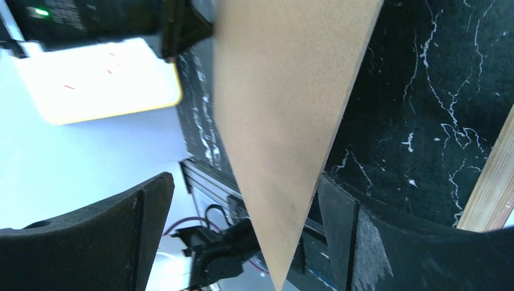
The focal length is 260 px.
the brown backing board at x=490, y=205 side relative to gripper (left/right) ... right
